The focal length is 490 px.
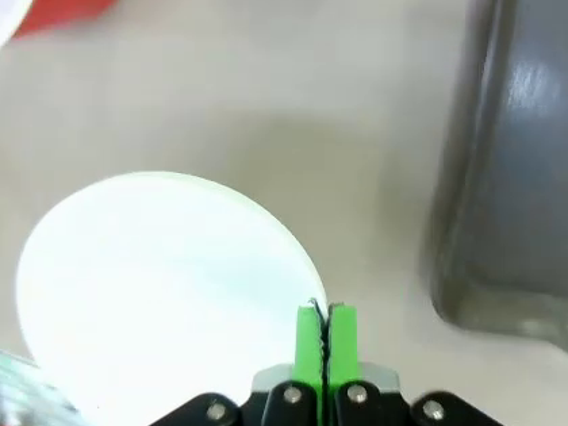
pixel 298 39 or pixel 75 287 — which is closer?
pixel 75 287

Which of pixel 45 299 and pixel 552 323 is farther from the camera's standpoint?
pixel 552 323

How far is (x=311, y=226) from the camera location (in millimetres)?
291

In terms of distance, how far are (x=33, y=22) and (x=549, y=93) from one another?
25.8 centimetres

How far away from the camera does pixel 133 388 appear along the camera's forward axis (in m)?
0.193

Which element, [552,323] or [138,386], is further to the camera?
[552,323]

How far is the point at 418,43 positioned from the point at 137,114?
167mm

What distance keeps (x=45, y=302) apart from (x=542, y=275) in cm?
27.2

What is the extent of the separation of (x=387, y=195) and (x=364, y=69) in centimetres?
7.3

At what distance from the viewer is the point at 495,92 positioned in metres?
0.239

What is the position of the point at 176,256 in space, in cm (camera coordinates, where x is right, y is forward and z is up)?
(-3.9, 17.6, -1.6)

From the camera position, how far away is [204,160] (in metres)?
0.286

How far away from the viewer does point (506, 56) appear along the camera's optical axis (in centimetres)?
23.1

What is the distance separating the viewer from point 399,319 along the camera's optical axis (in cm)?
30.4

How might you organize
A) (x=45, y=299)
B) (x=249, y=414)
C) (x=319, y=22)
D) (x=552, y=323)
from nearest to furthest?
1. (x=249, y=414)
2. (x=45, y=299)
3. (x=319, y=22)
4. (x=552, y=323)

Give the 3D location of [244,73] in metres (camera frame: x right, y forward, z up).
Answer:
(-0.023, 0.264, 0.077)

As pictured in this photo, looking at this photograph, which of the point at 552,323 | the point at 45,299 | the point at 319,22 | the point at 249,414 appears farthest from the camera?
the point at 552,323

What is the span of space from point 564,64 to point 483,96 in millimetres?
51

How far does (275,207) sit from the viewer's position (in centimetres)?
29.0

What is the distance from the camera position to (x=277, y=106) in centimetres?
26.8

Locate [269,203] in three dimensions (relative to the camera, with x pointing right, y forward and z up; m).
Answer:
(-0.008, 0.290, 0.006)

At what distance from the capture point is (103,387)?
192 mm

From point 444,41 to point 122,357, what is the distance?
8.64 inches
